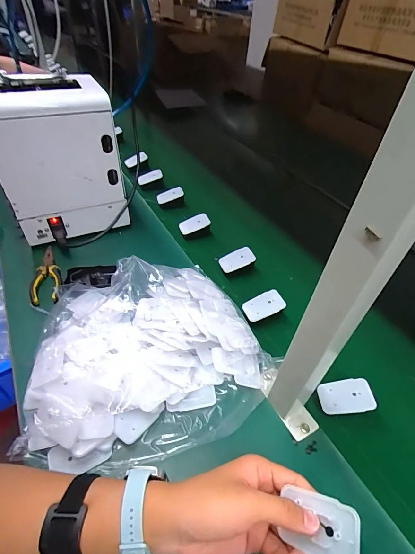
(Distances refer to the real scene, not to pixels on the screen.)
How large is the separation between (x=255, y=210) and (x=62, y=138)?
0.828m

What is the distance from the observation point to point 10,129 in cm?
47.9

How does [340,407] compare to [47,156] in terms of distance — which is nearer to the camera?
[340,407]

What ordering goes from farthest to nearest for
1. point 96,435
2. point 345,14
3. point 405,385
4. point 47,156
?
point 345,14, point 47,156, point 405,385, point 96,435

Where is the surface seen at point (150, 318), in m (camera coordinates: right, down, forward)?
(-0.086, 0.063, 0.456)

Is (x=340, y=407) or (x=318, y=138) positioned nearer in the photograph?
(x=340, y=407)

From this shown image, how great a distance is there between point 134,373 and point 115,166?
0.406 metres

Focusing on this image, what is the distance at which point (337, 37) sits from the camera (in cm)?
138.3

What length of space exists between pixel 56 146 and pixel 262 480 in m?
0.579

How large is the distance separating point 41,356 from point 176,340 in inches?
7.24

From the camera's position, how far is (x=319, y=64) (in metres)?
1.554

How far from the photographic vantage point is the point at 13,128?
48.1 cm

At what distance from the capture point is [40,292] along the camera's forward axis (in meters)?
0.564

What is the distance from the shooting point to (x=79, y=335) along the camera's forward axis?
16.97 inches

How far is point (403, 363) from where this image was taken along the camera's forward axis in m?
0.494

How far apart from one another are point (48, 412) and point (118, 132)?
0.974m

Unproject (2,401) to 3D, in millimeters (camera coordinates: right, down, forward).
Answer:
(-428, 260, 628)

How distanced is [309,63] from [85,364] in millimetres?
1824

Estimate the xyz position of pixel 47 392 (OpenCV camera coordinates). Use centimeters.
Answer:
(-20.1, 14.4, 37.6)

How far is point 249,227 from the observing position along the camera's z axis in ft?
4.031

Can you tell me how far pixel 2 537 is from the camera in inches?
11.15

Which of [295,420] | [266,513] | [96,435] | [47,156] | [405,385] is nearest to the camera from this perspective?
[266,513]

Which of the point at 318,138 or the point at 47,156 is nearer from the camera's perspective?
the point at 47,156
